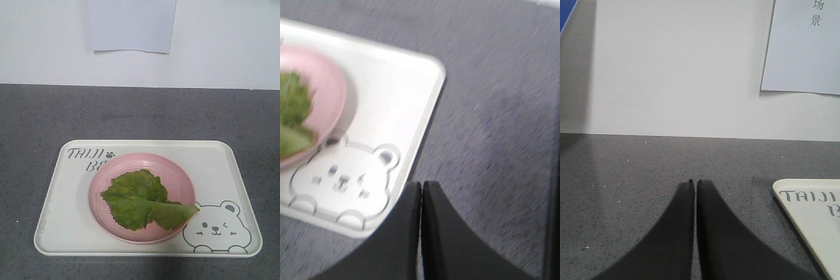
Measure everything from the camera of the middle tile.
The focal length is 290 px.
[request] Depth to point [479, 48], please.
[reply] 46.3 centimetres
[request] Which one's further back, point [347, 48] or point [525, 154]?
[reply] Point [347, 48]
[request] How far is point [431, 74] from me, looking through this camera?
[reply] 42.2 centimetres
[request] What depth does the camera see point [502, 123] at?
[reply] 38.0 centimetres
